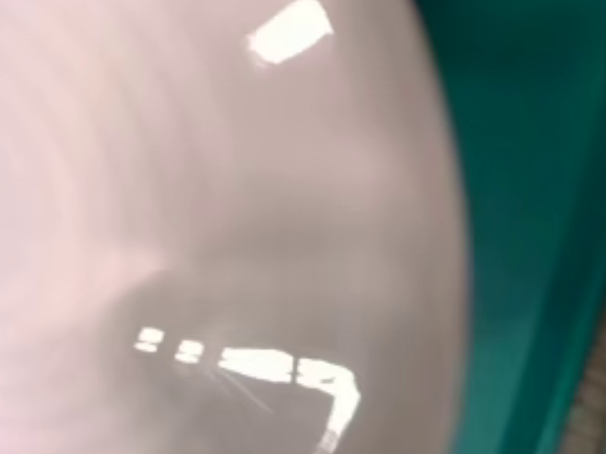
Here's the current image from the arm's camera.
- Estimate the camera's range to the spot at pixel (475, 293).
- 0.248 m
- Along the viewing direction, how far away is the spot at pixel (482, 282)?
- 0.246 m
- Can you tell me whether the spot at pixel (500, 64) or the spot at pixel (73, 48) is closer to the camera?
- the spot at pixel (73, 48)
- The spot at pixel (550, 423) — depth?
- 0.234 m
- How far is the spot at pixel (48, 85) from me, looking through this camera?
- 0.111 m
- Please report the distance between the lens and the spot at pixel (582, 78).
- 0.214 m
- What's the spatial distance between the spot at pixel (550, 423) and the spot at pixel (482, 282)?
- 0.048 m
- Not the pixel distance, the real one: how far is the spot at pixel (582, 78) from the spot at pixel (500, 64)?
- 0.025 m
